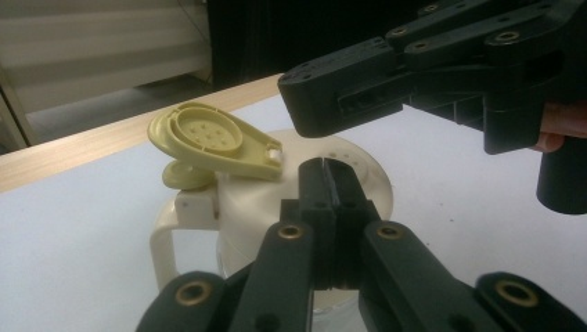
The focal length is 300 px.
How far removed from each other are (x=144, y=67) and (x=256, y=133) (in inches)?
59.03

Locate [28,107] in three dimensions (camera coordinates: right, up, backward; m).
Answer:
(-1.005, 0.222, -1.132)

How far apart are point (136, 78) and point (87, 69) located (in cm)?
19.6

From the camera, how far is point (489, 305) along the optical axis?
2.04 inches

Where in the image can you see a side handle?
(169, 240)

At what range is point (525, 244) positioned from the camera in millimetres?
269

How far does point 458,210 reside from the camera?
297mm

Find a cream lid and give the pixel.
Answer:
(360, 177)

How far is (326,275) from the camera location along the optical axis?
0.076 meters

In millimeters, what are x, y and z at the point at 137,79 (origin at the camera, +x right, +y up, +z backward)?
(-721, 401, -1391)

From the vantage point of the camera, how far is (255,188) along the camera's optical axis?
102mm

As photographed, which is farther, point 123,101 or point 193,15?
point 123,101

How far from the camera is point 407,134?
1.359ft

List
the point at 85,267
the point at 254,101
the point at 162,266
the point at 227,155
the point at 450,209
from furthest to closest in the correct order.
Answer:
the point at 254,101 → the point at 450,209 → the point at 85,267 → the point at 162,266 → the point at 227,155

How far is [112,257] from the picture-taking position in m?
0.214

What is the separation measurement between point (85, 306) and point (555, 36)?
25.5 centimetres

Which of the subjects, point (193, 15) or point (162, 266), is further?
point (193, 15)

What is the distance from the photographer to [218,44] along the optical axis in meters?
1.438
